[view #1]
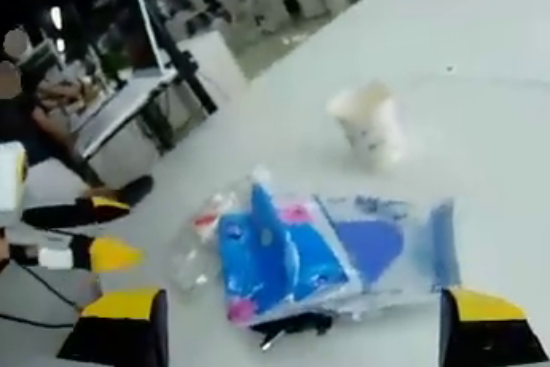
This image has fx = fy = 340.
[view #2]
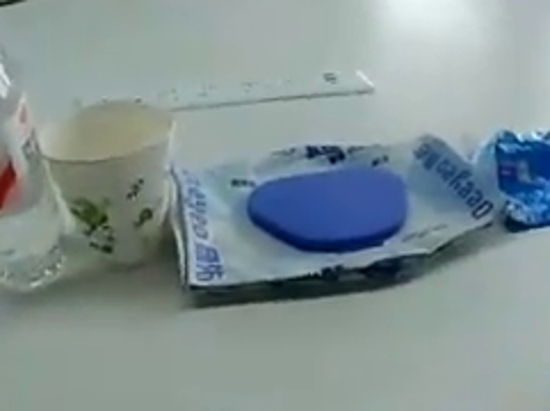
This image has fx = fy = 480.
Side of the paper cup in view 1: right.
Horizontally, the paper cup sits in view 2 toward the left.
